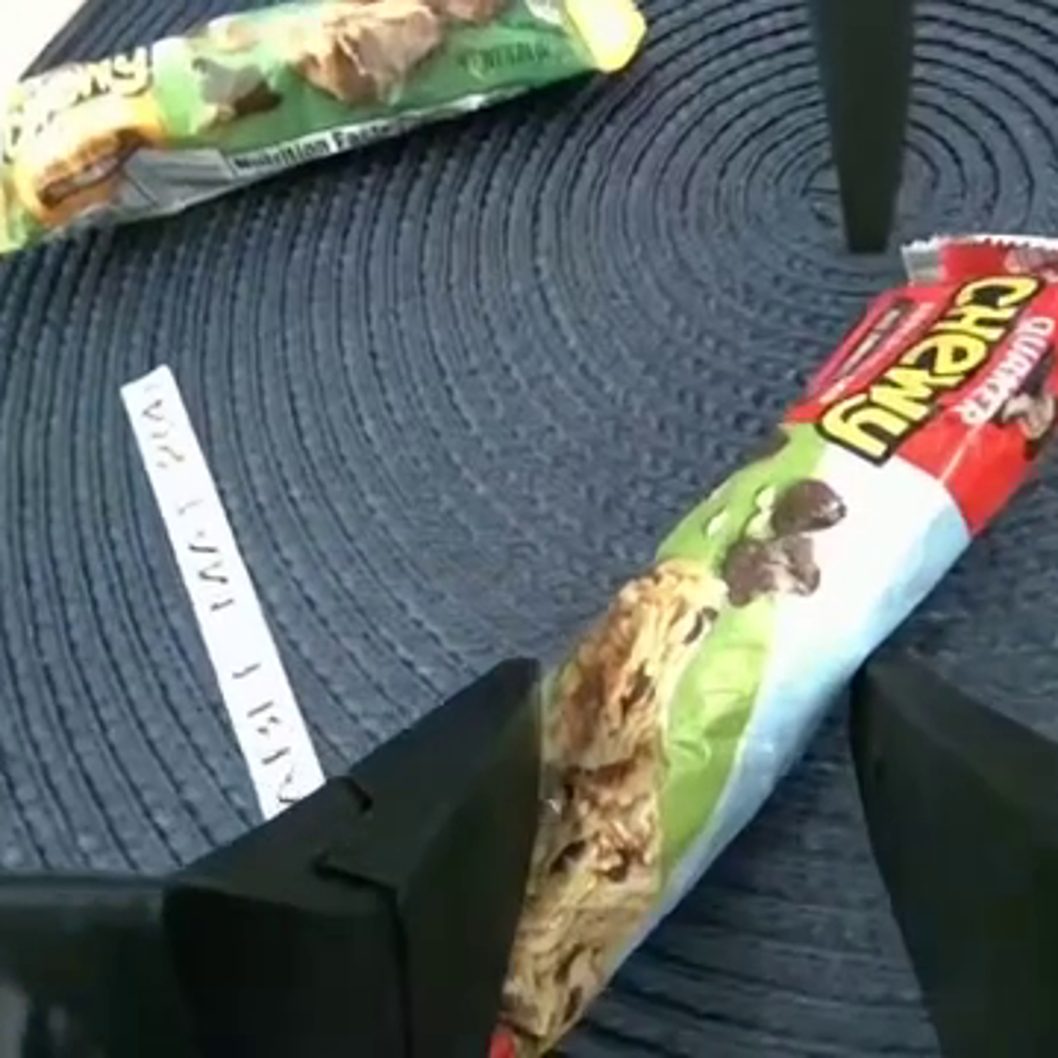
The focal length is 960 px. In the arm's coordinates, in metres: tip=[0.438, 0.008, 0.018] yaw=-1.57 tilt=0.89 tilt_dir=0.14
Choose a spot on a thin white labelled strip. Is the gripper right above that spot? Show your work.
Thin white labelled strip: pixel (213, 589)
Going straight down, the gripper lands at: (703, 705)
Error right in the picture ≈ -0.077 m
Error up in the picture ≈ 0.028 m
Picture right, in the arm's axes = (cos(yaw), sin(yaw)) = (cos(-1.57), sin(-1.57)) = (0.001, -1.000)
Picture up, in the arm's axes = (-sin(yaw), cos(yaw)) = (1.000, 0.001)
Move = error right * picture right + error up * picture up = -0.077 * (0.001, -1.000) + 0.028 * (1.000, 0.001) = (0.028, 0.077) m
Goal = tip + move = (0.438, 0.008) + (0.028, 0.077) = (0.466, 0.085) m
Length of the move = sqrt(0.028^2 + 0.077^2) = 0.082 m
Lined up (within 0.02 m)? 0.082 >= 0.02, so no
